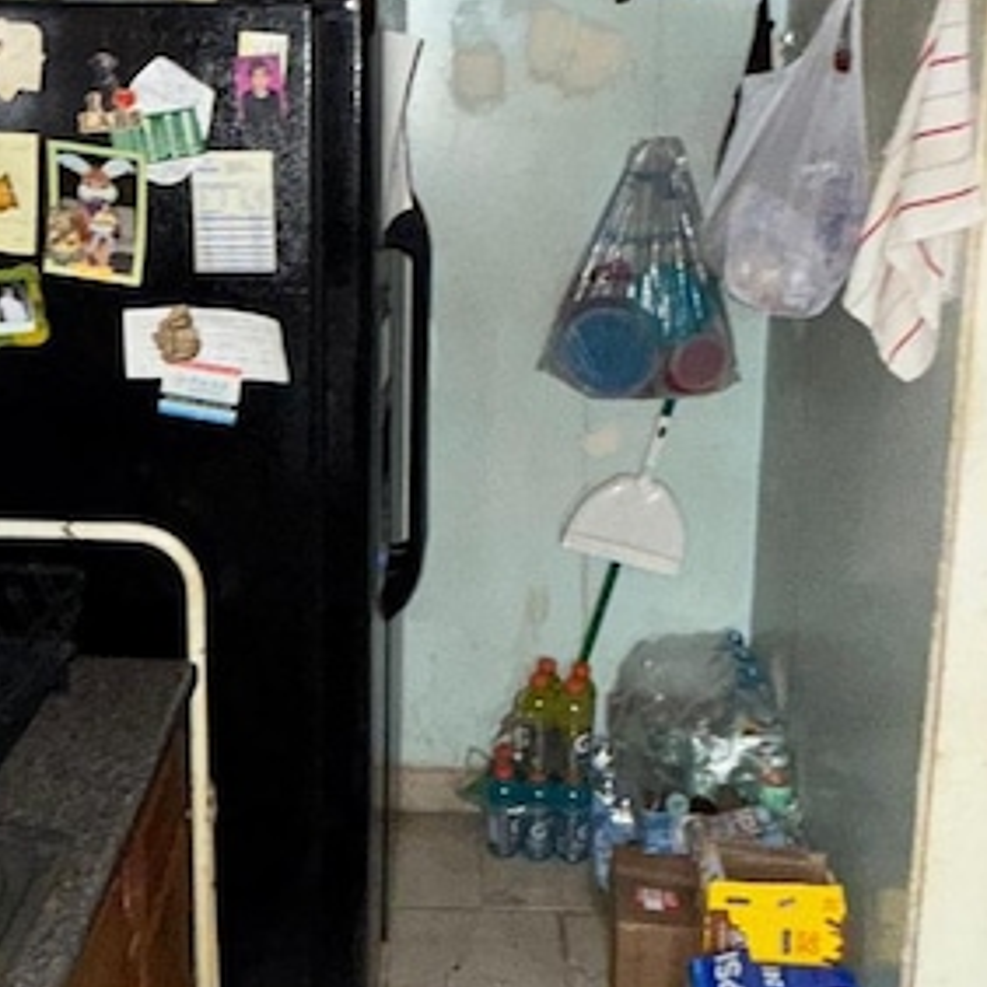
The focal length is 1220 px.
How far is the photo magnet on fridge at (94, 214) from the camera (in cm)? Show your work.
Endpoints: (95, 146), (95, 284)
True size ~ 17.6 cm
Size in the image = 284 - 146 = 138 px
Depth = focal length * true size / size in the image = 1220 * 17.6 / 138 = 155.6 cm
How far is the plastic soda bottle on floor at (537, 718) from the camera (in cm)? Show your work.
Endpoints: (542, 658), (550, 780)
True size ~ 25.7 cm
Size in the image = sqrt((550 - 542)**2 + (780 - 658)**2) = 122 px
Depth = focal length * true size / size in the image = 1220 * 25.7 / 122 = 257.0 cm
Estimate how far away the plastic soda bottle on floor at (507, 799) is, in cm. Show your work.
Endpoints: (510, 743), (497, 858)
True size ~ 23.9 cm
Size in the image = sqrt((510 - 497)**2 + (858 - 743)**2) = 116 px
Depth = focal length * true size / size in the image = 1220 * 23.9 / 116 = 251.4 cm
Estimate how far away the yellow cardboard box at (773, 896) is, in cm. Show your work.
Endpoints: (699, 903), (847, 903)
True size ~ 23.0 cm
Size in the image = 847 - 699 = 148 px
Depth = focal length * true size / size in the image = 1220 * 23.0 / 148 = 189.6 cm
